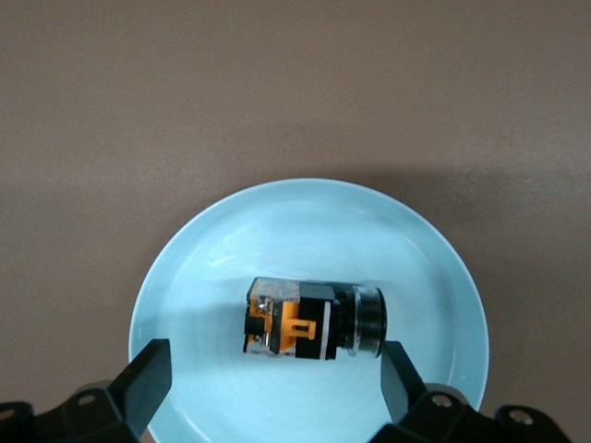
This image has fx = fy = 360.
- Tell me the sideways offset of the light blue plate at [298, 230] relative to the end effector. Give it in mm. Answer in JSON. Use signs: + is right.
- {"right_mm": 10}
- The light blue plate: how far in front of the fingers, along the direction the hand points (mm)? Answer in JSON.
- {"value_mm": 31}
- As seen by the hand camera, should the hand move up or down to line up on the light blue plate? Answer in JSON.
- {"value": "up"}
